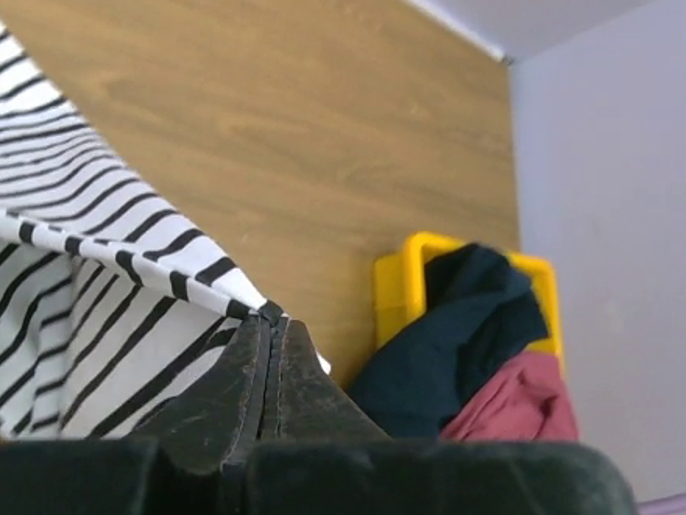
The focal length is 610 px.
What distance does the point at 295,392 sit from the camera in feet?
0.31

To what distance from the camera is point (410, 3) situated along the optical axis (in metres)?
0.72

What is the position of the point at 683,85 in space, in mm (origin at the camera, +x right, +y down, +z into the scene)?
(387, -196, 720)

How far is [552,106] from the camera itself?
2.739 ft

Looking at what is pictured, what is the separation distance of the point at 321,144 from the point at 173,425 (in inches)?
19.90

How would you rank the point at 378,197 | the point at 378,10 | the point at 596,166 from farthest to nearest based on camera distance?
the point at 596,166 → the point at 378,10 → the point at 378,197

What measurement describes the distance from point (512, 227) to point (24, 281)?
0.60m

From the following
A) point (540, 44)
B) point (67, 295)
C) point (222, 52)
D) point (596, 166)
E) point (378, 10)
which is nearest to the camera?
point (67, 295)

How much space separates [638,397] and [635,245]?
0.17 metres

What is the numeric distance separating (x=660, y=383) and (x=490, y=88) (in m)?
0.41

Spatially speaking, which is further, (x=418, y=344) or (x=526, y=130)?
(x=526, y=130)

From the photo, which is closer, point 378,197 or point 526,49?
point 378,197

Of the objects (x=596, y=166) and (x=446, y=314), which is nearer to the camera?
(x=446, y=314)

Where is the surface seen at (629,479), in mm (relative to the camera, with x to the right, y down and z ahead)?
(321, 250, 702)

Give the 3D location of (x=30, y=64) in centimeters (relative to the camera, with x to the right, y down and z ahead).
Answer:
(-20.4, -12.6, 38.4)

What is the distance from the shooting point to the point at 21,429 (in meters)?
0.33

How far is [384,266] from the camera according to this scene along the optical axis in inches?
22.72

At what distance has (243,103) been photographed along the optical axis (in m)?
0.51

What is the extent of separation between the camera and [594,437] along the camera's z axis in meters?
0.73

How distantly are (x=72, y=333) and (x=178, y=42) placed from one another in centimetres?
26.0

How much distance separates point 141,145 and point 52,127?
71mm

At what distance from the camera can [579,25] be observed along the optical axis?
803 mm

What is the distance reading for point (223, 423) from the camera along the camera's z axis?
0.08m
